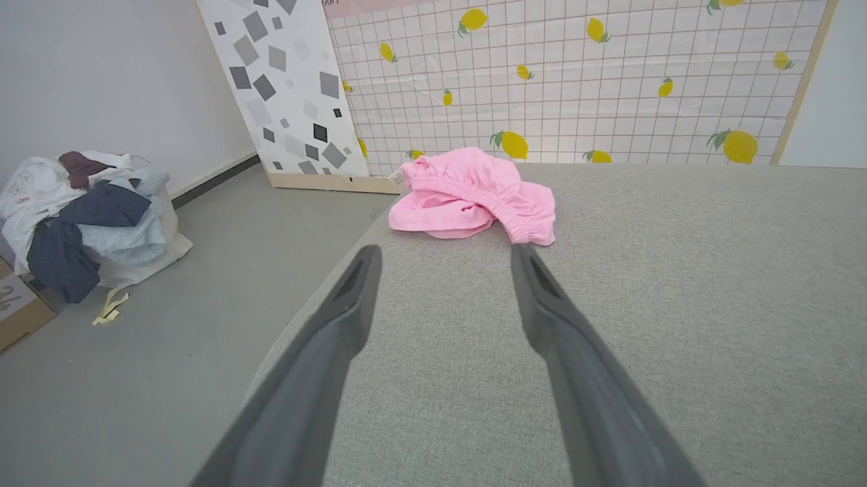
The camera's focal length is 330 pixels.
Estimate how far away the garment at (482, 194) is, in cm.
42.3
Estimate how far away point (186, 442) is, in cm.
65.2
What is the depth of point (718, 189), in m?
0.397
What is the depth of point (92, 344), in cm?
92.6
